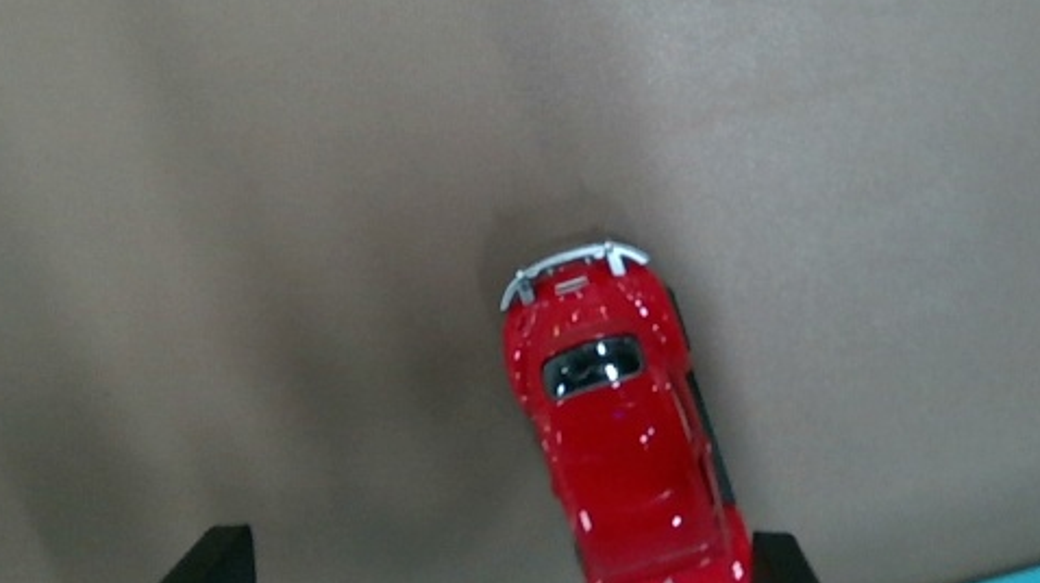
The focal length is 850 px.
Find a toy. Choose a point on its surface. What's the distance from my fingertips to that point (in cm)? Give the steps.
Where the fingertips would meet: at (511, 553), depth ≈ 16.4 cm
Toy: at (597, 357), depth ≈ 20.0 cm
Ahead = object depth - fingertip depth = 20.0 - 16.4 = 3.6 cm
Right of the fingertips ≈ 1.8 cm
Down from the fingertips ≈ -3.3 cm
Straight-line distance = √(ahead² + right² + down²) = √(3.6² + 1.8² + (-3.3)²) = 5.2 cm
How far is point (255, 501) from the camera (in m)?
0.236
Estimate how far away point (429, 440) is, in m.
0.231
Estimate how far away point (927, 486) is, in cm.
22.7
